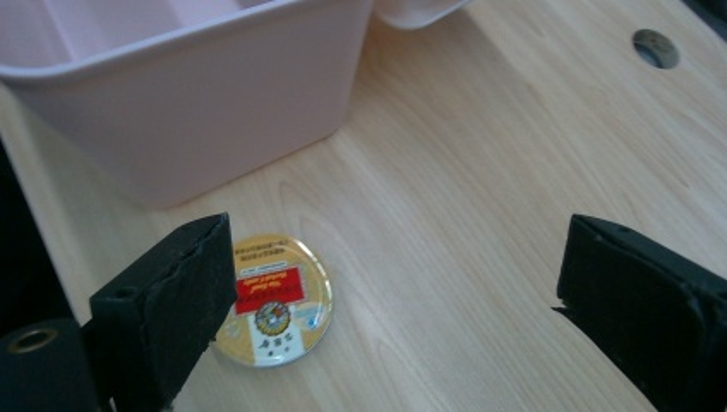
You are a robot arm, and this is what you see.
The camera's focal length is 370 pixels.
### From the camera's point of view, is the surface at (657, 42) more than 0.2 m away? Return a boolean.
True

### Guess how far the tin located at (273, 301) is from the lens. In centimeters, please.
Approximately 19.7 cm.

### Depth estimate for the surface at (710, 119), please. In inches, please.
I'd estimate 13.6 in.

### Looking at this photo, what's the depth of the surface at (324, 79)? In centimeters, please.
Maybe 20.2 cm.

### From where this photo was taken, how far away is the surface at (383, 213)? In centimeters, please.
That's 25.2 cm.

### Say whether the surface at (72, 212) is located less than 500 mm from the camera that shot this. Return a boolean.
True

